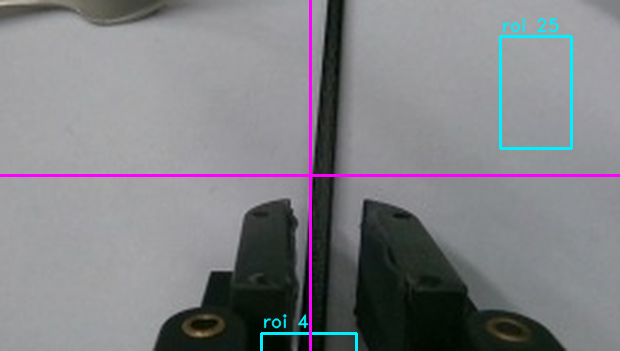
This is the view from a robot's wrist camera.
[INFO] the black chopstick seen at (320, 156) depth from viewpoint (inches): 5.0
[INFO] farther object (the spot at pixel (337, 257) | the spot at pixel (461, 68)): spot at pixel (461, 68)
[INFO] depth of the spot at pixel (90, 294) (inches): 4.6
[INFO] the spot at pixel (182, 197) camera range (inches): 4.9
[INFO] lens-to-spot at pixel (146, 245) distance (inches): 4.7
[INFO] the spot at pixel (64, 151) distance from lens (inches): 5.2
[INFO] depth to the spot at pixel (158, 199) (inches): 4.9
